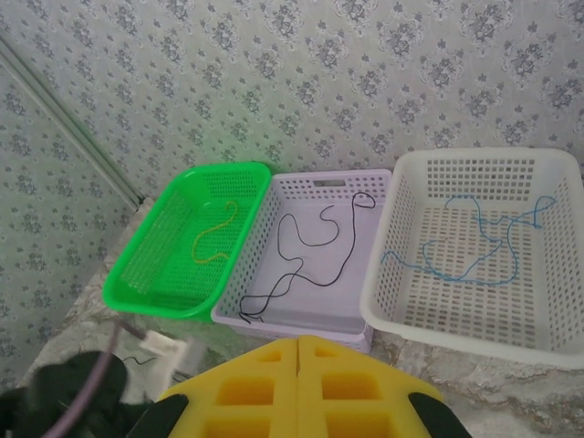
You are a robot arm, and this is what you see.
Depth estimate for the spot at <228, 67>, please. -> The spot at <228, 67> sits about 657 mm away.
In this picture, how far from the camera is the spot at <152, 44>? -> That's 657 mm.
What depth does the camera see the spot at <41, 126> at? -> 812 mm from the camera.
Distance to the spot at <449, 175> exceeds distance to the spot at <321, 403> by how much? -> I'd say 576 mm.
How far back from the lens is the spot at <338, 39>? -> Approximately 567 mm.
